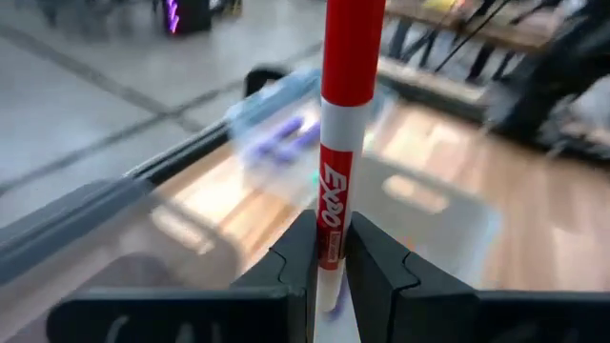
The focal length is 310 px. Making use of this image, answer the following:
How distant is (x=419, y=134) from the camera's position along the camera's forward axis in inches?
20.23

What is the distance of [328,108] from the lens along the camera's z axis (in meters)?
0.067

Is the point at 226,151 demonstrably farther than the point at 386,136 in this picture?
No

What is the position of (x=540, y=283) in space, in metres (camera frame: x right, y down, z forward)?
(0.235, 0.110, 0.307)

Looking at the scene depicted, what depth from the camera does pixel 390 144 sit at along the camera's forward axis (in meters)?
0.480

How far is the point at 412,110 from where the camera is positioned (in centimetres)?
58.7

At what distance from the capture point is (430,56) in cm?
239.4

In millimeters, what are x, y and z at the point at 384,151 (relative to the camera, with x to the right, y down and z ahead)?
(116, -33, 464)

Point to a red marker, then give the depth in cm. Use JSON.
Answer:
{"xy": [351, 57], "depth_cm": 5.9}

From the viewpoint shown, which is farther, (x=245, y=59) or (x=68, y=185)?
(x=245, y=59)

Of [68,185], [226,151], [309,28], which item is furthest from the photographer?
[309,28]

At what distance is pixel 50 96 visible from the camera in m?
2.153

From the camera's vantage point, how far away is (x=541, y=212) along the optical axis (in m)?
0.393

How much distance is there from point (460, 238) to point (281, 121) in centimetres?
30.1

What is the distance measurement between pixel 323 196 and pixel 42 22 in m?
4.567

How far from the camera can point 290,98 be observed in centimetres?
50.5

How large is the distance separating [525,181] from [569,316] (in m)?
0.500

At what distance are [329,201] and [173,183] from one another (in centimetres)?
31.5
